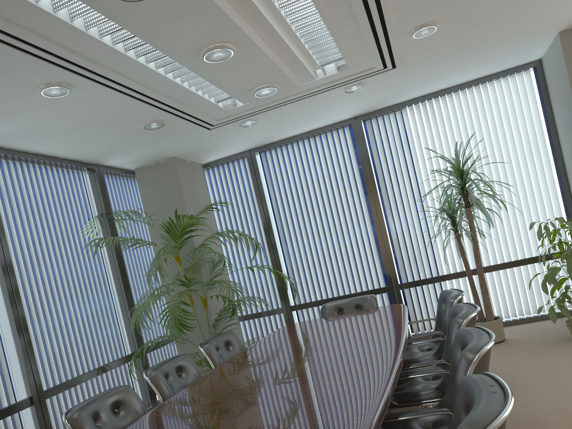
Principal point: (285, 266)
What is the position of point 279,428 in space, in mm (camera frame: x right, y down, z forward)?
(-30, 687, 2091)

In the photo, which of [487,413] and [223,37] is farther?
[223,37]

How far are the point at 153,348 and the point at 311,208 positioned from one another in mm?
2786

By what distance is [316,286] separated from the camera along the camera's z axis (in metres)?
6.88

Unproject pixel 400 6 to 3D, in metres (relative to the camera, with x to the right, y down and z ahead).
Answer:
(0.83, -1.89, 3.58)

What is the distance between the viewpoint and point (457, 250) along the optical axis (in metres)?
5.26

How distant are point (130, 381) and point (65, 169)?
2508mm

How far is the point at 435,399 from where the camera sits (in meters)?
3.06

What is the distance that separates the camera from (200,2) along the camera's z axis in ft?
8.48

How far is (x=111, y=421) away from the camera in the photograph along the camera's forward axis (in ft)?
10.3

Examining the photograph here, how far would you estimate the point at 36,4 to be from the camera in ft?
8.43

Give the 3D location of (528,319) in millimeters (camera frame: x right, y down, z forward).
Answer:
(2975, 648, 6038)

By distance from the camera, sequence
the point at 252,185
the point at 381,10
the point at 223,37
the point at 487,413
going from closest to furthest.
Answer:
the point at 487,413 → the point at 223,37 → the point at 381,10 → the point at 252,185

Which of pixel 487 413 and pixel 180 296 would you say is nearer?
pixel 487 413

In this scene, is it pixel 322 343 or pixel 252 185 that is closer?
pixel 322 343

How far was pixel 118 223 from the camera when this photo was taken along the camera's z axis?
6228 mm

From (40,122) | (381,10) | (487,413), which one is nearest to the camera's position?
(487,413)

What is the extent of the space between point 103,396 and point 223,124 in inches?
129

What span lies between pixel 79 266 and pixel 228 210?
8.02 ft

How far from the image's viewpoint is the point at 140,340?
19.3 feet

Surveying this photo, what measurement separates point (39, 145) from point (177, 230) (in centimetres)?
156

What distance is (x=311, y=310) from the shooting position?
6.91 m

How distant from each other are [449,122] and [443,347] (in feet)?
11.4
